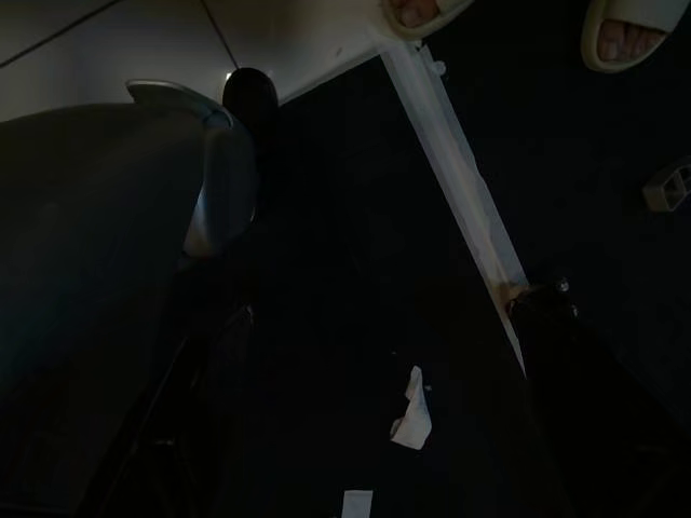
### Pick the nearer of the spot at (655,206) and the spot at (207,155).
The spot at (207,155).

